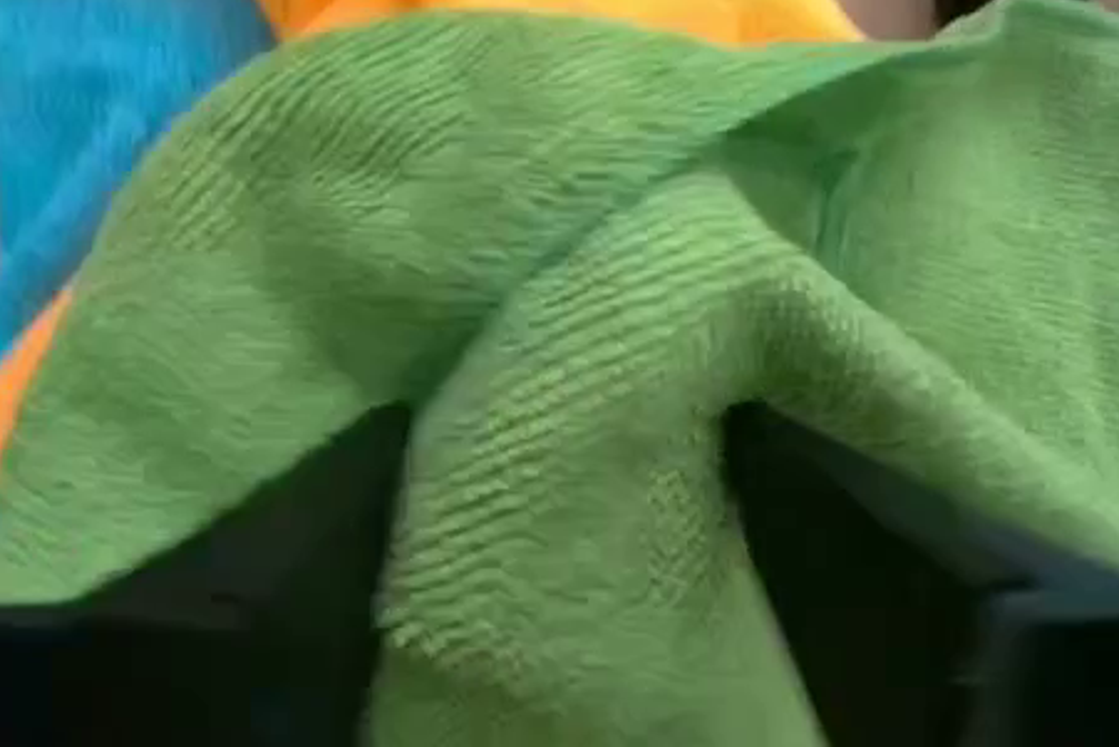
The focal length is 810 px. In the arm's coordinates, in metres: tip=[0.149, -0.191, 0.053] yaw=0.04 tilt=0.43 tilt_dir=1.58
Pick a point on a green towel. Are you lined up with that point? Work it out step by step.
Green towel: pixel (564, 385)
Going straight down, the gripper lands at: (579, 440)
Gap right in the picture ~ -0.004 m
Gap up in the picture ~ 0.007 m
Picture right, in the arm's axes = (cos(yaw), sin(yaw)) = (cos(0.04), sin(0.04)) = (0.999, 0.040)
Picture up, in the arm's axes = (-sin(yaw), cos(yaw)) = (-0.040, 0.999)
Move = gap right * picture right + gap up * picture up = -0.004 * (0.999, 0.040) + 0.007 * (-0.040, 0.999) = (-0.004, 0.007) m
New position = tip + move = (0.149, -0.191) + (-0.004, 0.007) = (0.145, -0.184) m
Distance to move = sqrt((-0.004)**2 + 0.007**2) = 0.008 m
Lined up (within 0.02 m)? 0.008 < 0.02, so yes
